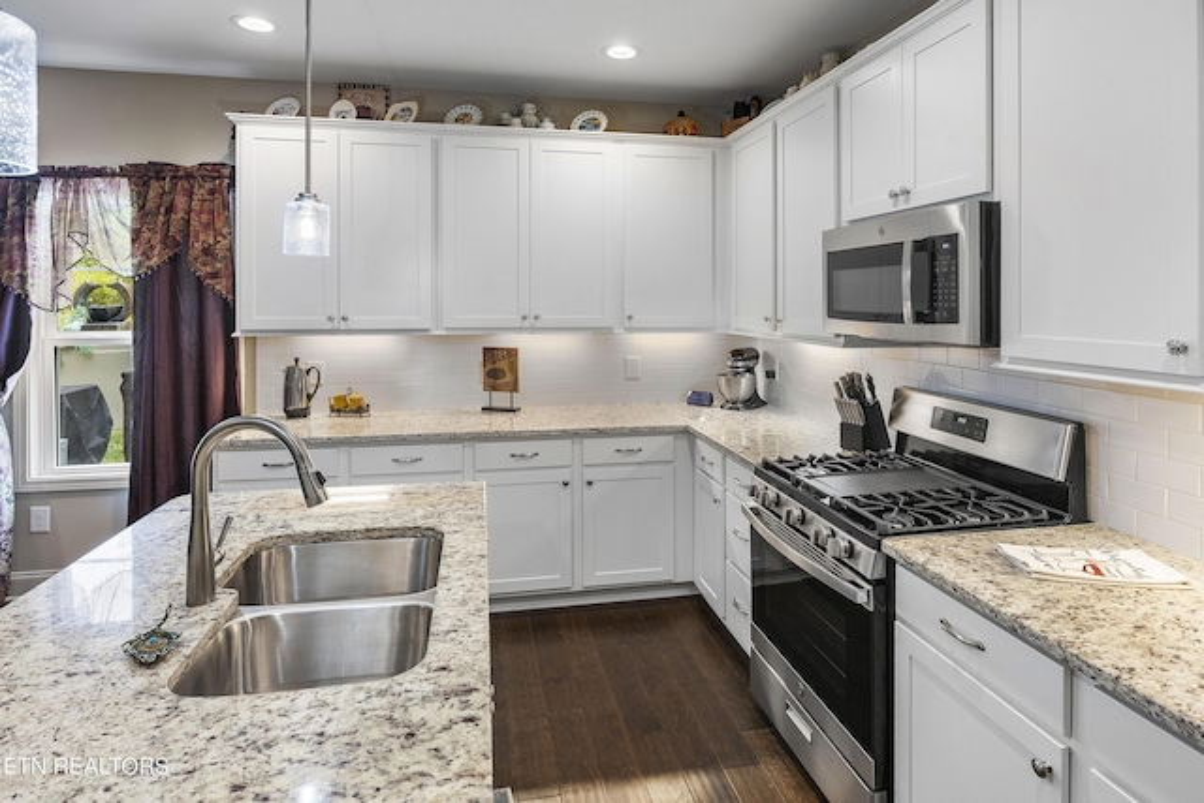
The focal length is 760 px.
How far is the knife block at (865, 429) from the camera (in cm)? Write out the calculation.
Endpoints: (856, 399), (856, 451)
Actual size ≈ 19.4 cm
Size in pixels = 451 - 399 = 52 px
Depth = focal length · actual size / size in pixels = 760 · 19.4 / 52 = 283.5 cm
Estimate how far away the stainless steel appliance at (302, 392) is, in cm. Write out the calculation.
Endpoints: (298, 357), (296, 418)
Actual size ≈ 30.1 cm
Size in pixels = √((298 - 296)² + (418 - 357)²) = 61 px
Depth = focal length · actual size / size in pixels = 760 · 30.1 / 61 = 375.0 cm
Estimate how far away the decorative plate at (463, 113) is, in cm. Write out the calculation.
Endpoints: (445, 114), (483, 116)
Actual size ≈ 19.6 cm
Size in pixels = √((483 - 445)² + (116 - 114)²) = 38 px
Depth = focal length · actual size / size in pixels = 760 · 19.6 / 38 = 392.0 cm
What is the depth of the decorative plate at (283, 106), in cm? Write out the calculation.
Endpoints: (266, 107), (301, 110)
Actual size ≈ 17.2 cm
Size in pixels = √((301 - 266)² + (110 - 107)²) = 35 px
Depth = focal length · actual size / size in pixels = 760 · 17.2 / 35 = 373.5 cm
